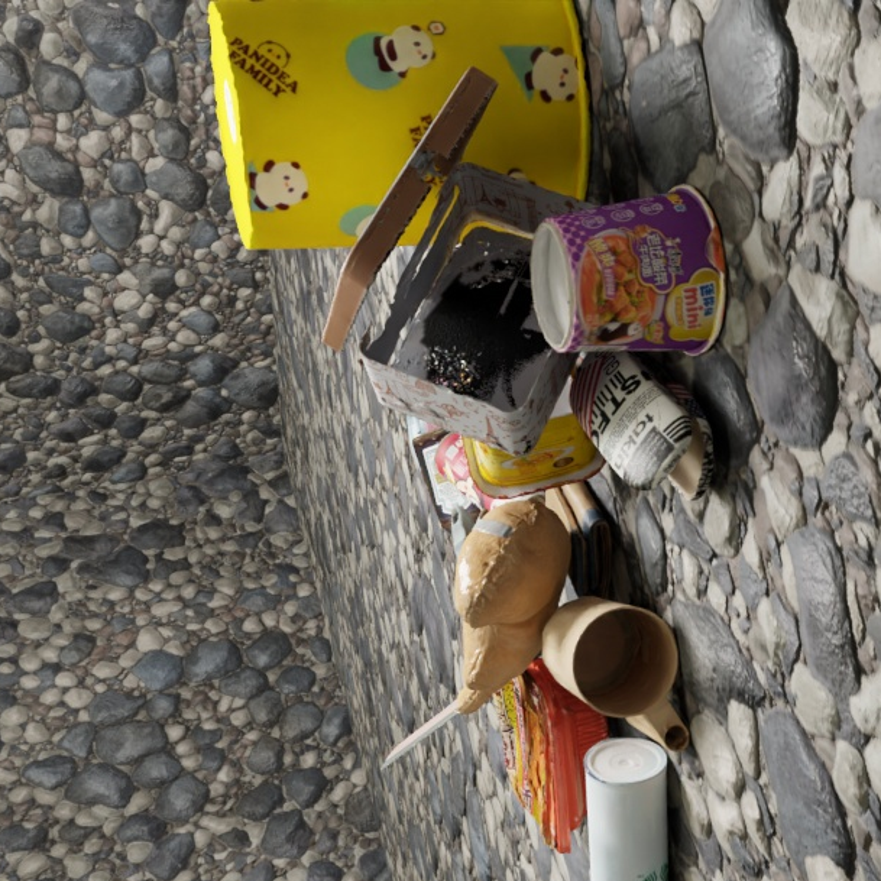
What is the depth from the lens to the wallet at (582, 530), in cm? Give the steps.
Edge pixels: (569, 483), (604, 596)
Real size parallel to the image plane ≈ 10.2 cm
Apparent size = √((604 - 569)² + (596 - 483)²) = 118 px
Focal length ≈ 1330 px
Distance from the camera = focal length · real size / apparent size = 1330 · 10.2 / 118 = 115.0 cm
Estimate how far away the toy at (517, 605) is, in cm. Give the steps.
Edge pixels: (504, 502), (477, 710)
Real size parallel to the image plane ≈ 17.5 cm
Apparent size = √((504 - 477)² + (710 - 502)²) = 210 px
Distance from the camera = focal length · real size / apparent size = 1330 · 17.5 / 210 = 110.8 cm
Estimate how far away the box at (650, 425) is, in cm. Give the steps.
Edge pixels: (581, 359), (710, 487)
Real size parallel to the image plane ≈ 12.5 cm
Apparent size = √((710 - 581)² + (487 - 359)²) = 182 px
Distance from the camera = focal length · real size / apparent size = 1330 · 12.5 / 182 = 91.3 cm
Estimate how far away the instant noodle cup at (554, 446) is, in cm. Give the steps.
Edge pixels: (474, 484), (584, 430)
Real size parallel to the image plane ≈ 9.5 cm
Apparent size = √((584 - 474)² + (484 - 430)²) = 123 px
Distance from the camera = focal length · real size / apparent size = 1330 · 9.5 / 123 = 102.7 cm
